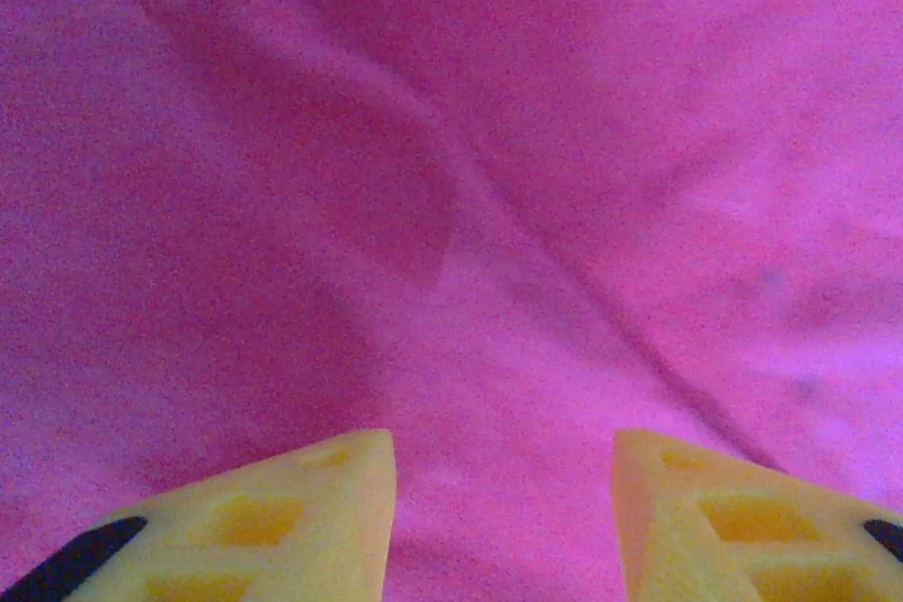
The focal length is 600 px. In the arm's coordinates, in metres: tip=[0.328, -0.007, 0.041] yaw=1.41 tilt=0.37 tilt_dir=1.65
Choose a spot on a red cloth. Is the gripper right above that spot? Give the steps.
Red cloth: pixel (572, 160)
Spot straight below the gripper: (457, 381)
Gap right in the image ≈ 0.022 m
Gap up in the image ≈ 0.041 m
Image right, in the arm's axes = (cos(yaw), sin(yaw)) = (cos(1.41), sin(1.41)) = (0.160, 0.987)
Image up, in the arm's axes = (-sin(yaw), cos(yaw)) = (-0.987, 0.160)
Move = gap right × image right + gap up × image up = 0.022 × (0.160, 0.987) + 0.041 × (-0.987, 0.160) = (-0.037, 0.028) m
New position = tip + move = (0.328, -0.007) + (-0.037, 0.028) = (0.291, 0.021) m
Distance to move = √((-0.037)² + 0.028²) = 0.046 m
Lined up (within 0.02 m)? 0.046 ≥ 0.02, so no
